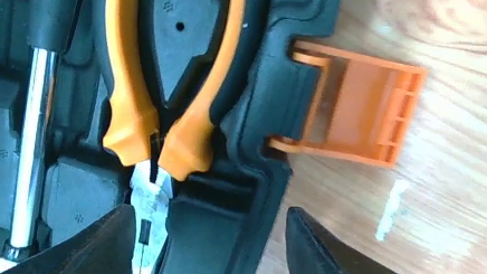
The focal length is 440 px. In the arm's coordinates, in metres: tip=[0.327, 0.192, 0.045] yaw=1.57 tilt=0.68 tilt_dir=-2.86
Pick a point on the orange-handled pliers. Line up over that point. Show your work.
Orange-handled pliers: at (184, 154)
Spot straight below the gripper: (212, 213)
Error right in the picture ≈ -0.010 m
Error up in the picture ≈ 0.020 m
Picture right, in the arm's axes = (cos(yaw), sin(yaw)) = (cos(1.57), sin(1.57)) = (0.001, 1.000)
Picture up, in the arm's axes = (-sin(yaw), cos(yaw)) = (-1.000, 0.001)
Move = error right × picture right + error up × picture up = -0.010 × (0.001, 1.000) + 0.020 × (-1.000, 0.001) = (-0.020, -0.010) m
New position = tip + move = (0.327, 0.192) + (-0.020, -0.010) = (0.307, 0.182) m
Length of the move = √((-0.020)² + (-0.010)²) = 0.022 m
Lined up to begin with (within 0.02 m)? 0.022 ≥ 0.02, so no
